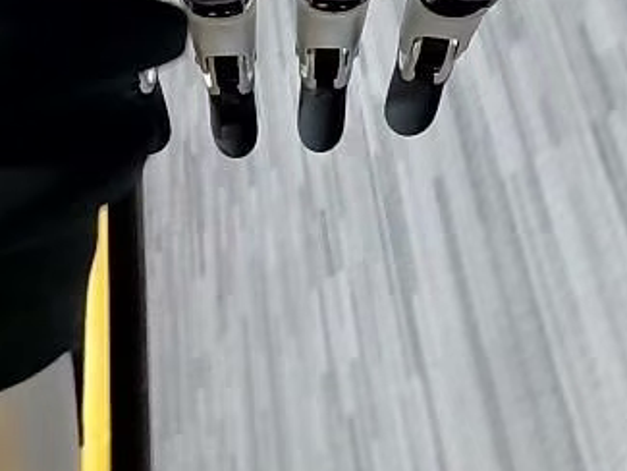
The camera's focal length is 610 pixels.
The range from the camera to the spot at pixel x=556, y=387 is 0.67 meters.
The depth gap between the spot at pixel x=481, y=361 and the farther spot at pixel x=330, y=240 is 0.24 meters.
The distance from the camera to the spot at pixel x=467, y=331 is 0.77 meters.
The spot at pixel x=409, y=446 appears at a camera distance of 0.83 meters.
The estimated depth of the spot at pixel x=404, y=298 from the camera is 0.86 meters.
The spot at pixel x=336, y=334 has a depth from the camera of 0.96 meters.
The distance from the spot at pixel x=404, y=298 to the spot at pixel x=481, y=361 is 0.15 meters.
